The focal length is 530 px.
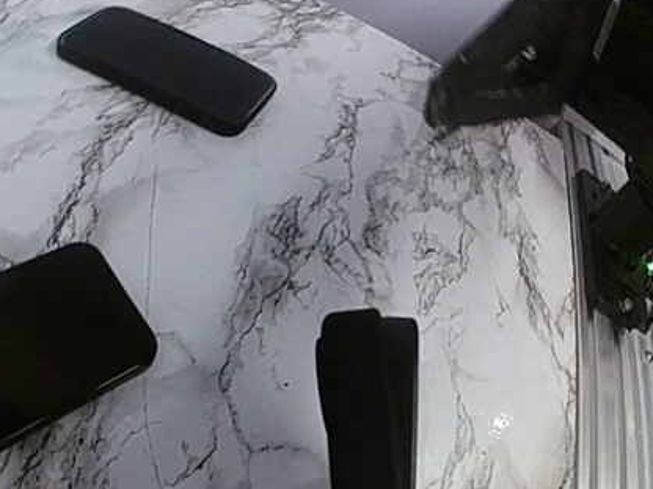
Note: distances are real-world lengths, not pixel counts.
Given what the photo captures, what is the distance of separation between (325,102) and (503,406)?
0.834 feet

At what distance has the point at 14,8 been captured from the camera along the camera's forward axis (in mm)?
338

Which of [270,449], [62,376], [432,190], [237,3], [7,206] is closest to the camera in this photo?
[62,376]

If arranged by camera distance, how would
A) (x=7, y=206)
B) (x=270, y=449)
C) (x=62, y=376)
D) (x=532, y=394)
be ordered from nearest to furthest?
(x=62, y=376)
(x=270, y=449)
(x=7, y=206)
(x=532, y=394)

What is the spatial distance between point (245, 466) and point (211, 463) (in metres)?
0.015

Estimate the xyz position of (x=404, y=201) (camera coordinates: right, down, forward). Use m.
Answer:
(0.052, -0.029, 0.355)

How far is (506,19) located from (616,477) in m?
0.289

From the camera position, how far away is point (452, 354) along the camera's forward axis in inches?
11.27

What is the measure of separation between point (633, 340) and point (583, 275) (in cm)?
6.9

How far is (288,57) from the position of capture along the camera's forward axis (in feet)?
1.380

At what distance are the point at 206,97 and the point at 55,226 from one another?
0.134 metres

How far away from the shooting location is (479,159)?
17.17 inches

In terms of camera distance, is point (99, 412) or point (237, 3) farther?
point (237, 3)

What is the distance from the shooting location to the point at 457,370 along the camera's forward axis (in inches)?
11.00

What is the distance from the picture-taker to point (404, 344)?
0.322 ft

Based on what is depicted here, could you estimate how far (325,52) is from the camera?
0.450m

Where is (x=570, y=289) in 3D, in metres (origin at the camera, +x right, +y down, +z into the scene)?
(0.185, 0.032, 0.372)

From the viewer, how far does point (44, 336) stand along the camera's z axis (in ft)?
0.648

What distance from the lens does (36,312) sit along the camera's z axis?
20.2 centimetres

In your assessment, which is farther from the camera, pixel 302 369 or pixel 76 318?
pixel 302 369

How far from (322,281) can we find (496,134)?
0.932 ft

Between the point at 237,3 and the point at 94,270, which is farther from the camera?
the point at 237,3

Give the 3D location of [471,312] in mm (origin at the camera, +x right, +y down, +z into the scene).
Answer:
(89, 41, 313)
